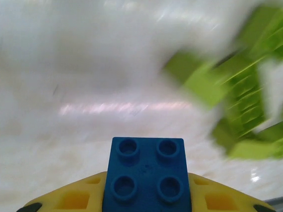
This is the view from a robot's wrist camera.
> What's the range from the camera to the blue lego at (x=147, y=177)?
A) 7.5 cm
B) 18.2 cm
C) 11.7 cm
A
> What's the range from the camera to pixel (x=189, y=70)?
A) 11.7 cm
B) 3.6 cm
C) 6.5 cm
A
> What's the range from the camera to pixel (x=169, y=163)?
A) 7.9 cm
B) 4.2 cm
A
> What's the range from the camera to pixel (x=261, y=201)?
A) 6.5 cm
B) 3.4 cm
A
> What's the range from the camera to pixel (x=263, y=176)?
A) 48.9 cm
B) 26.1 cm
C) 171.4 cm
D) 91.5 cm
B
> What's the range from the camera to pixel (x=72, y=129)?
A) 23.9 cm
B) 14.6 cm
B
